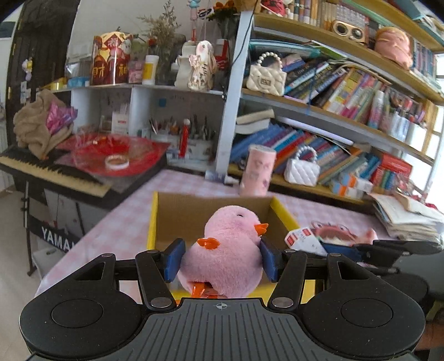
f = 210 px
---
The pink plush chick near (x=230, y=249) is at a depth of 11.9cm.
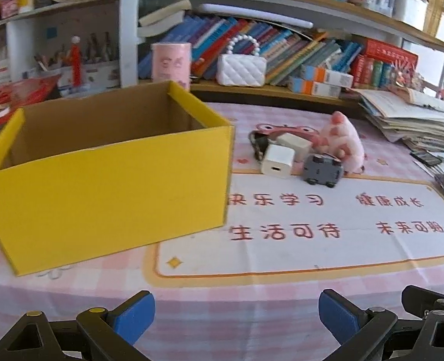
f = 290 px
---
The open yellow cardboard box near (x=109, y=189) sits 24.1cm from the camera.
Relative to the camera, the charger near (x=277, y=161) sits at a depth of 42.4cm.
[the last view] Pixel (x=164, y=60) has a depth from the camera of 58.7cm.
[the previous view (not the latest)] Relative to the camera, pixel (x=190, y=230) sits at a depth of 41.5cm.
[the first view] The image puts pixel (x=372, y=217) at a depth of 69.9cm.
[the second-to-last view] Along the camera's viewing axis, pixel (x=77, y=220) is 105.6cm out.
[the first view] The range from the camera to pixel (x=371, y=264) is 16.1cm.
